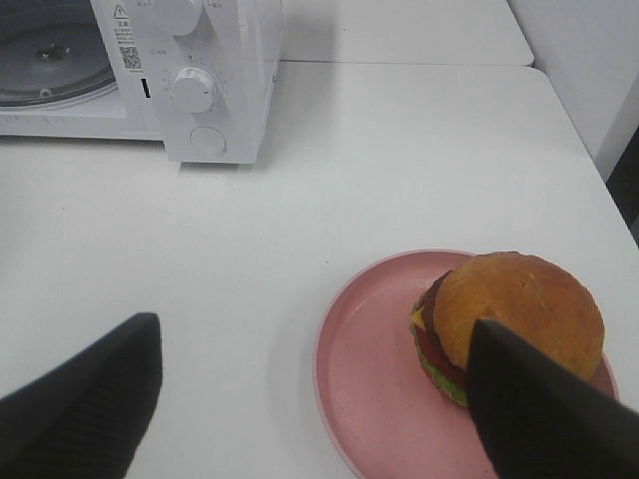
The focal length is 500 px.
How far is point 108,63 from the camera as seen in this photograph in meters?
0.581

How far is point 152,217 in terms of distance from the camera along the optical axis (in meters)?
0.480

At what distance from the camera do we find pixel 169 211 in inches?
19.16

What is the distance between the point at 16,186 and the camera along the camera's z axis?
512mm

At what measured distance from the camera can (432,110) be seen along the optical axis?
60.3 centimetres

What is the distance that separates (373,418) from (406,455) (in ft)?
0.098

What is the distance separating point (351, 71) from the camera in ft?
2.182

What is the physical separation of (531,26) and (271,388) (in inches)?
25.19

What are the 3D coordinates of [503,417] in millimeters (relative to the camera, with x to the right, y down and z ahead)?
(38, 40, 103)

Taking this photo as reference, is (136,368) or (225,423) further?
(225,423)

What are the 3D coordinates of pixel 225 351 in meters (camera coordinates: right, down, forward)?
(-0.072, 0.099, 0.379)

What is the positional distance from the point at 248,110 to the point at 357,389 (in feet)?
0.888

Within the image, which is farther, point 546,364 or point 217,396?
point 217,396

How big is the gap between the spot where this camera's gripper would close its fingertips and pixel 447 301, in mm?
213

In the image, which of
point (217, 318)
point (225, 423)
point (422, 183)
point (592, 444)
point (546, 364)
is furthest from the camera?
point (422, 183)

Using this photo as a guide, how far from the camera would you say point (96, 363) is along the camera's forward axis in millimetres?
89

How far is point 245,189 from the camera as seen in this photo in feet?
1.669

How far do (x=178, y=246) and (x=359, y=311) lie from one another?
0.585 feet

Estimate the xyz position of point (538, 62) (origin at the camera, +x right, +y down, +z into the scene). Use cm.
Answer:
(30.3, -22.0, 69.9)

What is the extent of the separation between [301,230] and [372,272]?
0.326 ft

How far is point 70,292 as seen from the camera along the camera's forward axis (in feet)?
1.375

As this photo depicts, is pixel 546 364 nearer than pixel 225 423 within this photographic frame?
Yes

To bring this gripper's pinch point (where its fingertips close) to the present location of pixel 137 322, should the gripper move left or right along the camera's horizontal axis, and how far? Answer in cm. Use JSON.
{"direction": "left", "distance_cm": 3.9}

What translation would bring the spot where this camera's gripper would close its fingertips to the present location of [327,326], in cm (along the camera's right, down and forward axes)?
(0.6, 4.6, 24.6)

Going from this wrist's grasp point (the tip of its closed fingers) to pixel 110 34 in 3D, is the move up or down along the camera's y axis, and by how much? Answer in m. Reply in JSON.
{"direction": "up", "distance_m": 0.187}

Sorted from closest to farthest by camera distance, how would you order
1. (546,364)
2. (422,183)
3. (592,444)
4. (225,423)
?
(592,444) < (546,364) < (225,423) < (422,183)
